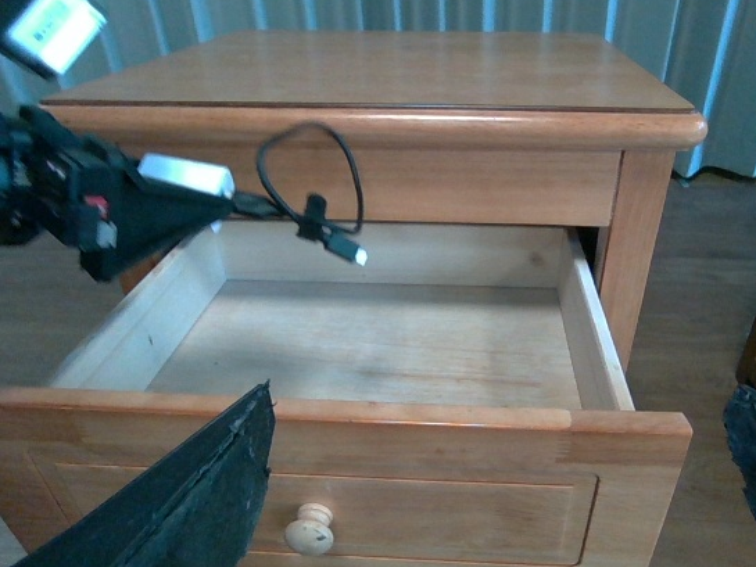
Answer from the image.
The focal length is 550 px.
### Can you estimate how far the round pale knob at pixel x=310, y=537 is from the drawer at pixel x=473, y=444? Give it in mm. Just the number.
98

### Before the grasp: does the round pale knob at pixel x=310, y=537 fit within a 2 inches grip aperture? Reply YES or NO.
YES.

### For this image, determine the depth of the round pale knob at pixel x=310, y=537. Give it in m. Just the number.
0.277

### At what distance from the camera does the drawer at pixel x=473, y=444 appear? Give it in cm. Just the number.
26.2

